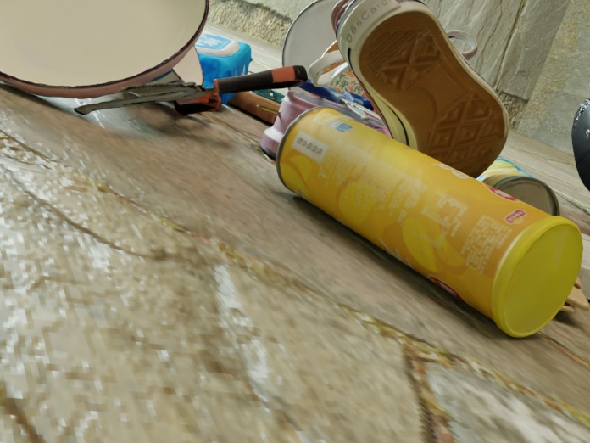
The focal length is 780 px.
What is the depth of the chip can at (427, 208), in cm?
49.7
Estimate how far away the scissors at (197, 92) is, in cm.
64.0
